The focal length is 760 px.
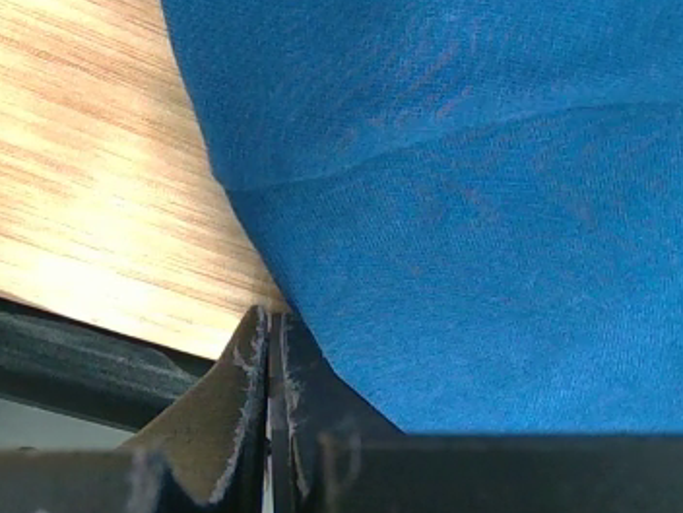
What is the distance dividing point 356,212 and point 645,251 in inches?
2.16

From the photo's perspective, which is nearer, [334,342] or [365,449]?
[365,449]

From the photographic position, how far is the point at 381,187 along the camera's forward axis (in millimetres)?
131

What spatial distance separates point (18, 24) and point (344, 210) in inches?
2.35

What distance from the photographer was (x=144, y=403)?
0.15 m

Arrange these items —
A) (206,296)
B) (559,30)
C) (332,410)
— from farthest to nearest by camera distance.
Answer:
(206,296)
(559,30)
(332,410)

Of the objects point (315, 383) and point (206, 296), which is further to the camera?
point (206, 296)

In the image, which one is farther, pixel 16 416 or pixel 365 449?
pixel 16 416

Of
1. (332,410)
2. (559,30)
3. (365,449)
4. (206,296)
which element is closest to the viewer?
(365,449)

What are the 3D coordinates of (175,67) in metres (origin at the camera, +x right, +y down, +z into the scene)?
(-0.025, -0.029, 0.114)

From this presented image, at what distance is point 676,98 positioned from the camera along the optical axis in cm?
12.8

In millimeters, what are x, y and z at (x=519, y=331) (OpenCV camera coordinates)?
(35, 15, 153)

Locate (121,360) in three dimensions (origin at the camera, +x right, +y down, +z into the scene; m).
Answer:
(-0.043, 0.020, 0.148)

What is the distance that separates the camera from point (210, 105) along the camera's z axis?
0.12m

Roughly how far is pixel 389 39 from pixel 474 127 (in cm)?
2.2

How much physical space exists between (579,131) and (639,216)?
0.02m

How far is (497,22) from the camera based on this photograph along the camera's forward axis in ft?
0.38

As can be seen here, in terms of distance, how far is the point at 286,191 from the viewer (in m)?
0.13

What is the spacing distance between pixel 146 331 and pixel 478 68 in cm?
7.7

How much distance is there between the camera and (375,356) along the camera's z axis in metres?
0.15

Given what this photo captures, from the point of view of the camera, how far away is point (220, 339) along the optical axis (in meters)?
0.15

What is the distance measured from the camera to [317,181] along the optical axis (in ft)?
0.42

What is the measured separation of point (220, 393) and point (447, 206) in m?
0.05
